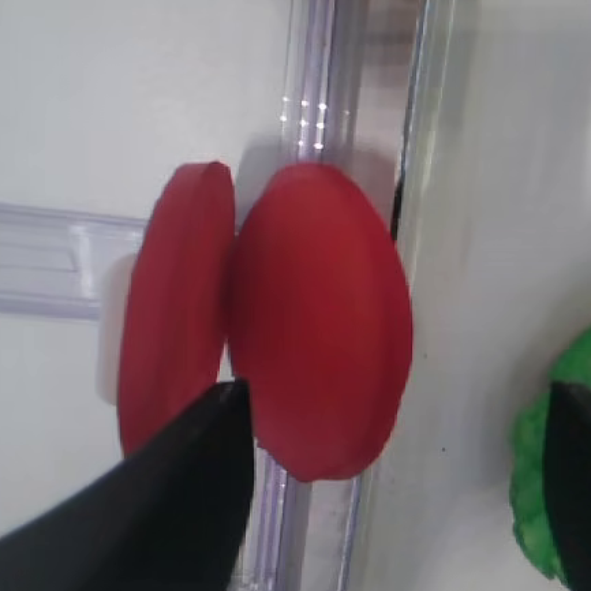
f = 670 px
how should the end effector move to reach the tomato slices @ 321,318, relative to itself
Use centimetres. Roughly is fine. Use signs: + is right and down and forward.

-2, +0, +3

